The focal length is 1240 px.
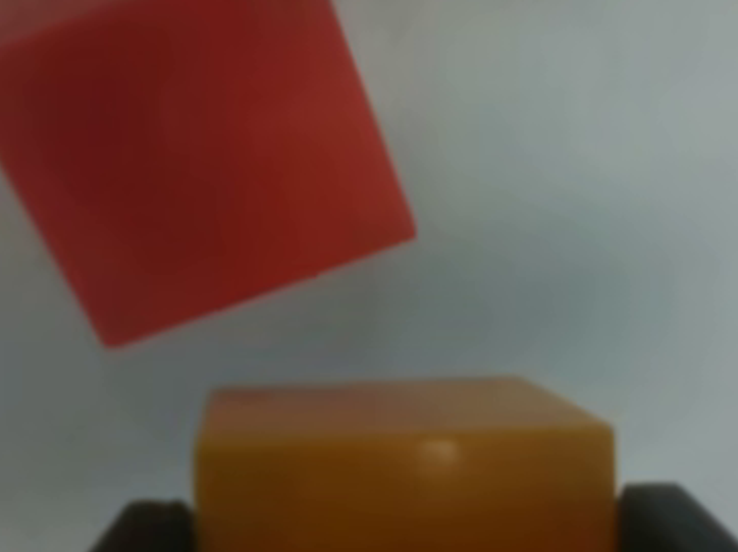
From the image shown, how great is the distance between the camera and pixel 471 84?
183 mm

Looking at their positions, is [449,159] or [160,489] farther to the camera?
[160,489]

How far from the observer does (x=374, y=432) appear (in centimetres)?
11.7

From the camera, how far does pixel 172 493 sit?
216mm

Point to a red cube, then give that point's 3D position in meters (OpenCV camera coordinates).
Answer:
(178, 119), at (-0.021, -0.017, 0.133)

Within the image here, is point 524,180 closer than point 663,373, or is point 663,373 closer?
point 524,180

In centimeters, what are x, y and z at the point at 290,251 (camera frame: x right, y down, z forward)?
(-0.9, -0.3, 14.4)

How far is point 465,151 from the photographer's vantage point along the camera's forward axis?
0.621 feet

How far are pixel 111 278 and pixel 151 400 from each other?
6.5 centimetres

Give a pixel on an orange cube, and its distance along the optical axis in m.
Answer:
[398,536], 0.117 m

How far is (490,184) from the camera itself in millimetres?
193

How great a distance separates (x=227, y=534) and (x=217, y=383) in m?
0.090

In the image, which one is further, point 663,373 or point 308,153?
point 663,373

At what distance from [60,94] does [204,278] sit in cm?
2.8

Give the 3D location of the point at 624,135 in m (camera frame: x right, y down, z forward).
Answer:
(0.040, -0.022, 0.192)

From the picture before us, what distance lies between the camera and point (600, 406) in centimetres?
22.2

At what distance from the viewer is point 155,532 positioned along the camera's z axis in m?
0.118

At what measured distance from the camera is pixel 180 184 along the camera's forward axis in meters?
0.137

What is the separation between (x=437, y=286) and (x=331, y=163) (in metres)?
0.066
